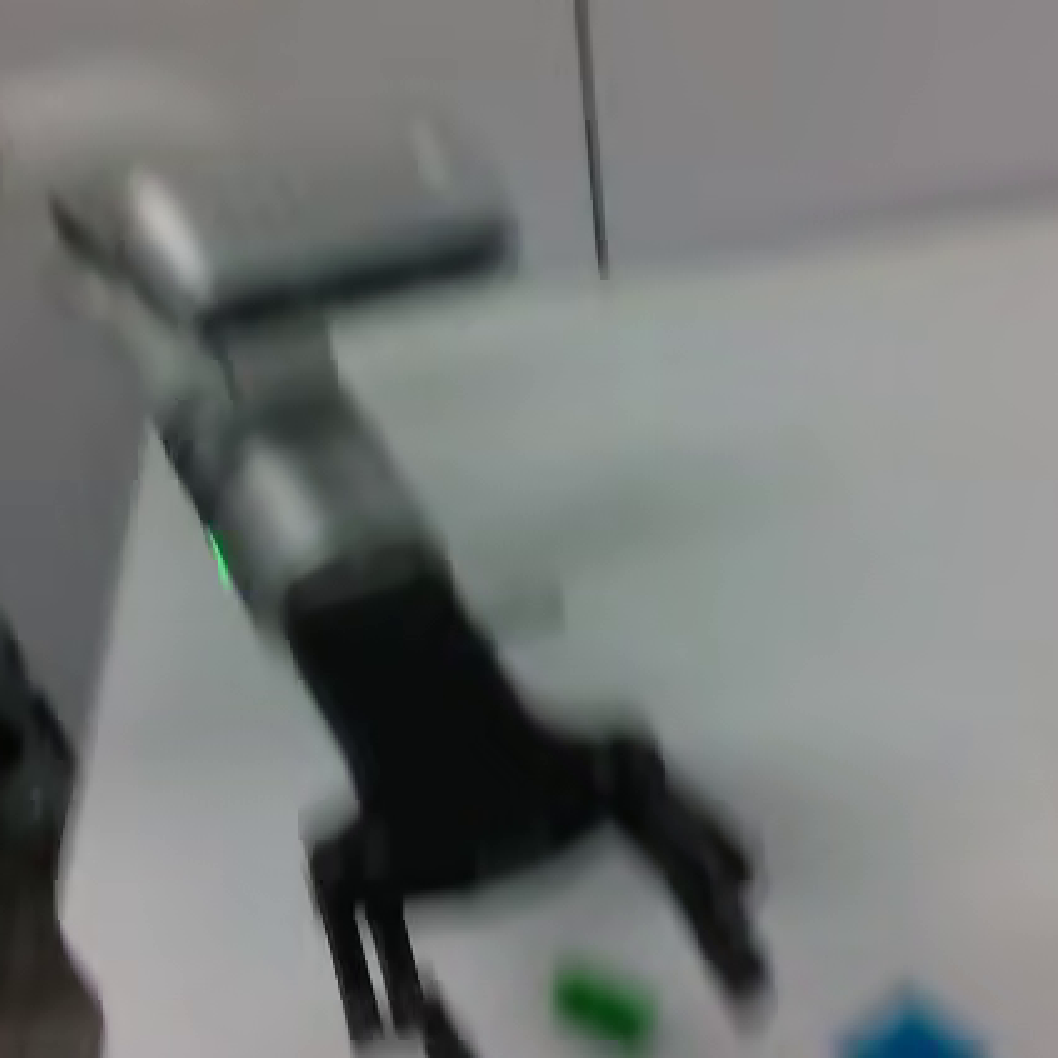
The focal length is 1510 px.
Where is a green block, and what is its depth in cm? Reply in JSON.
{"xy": [601, 1009], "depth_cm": 45.3}
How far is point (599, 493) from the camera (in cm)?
65.0
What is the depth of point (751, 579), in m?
0.596
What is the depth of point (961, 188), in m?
0.762
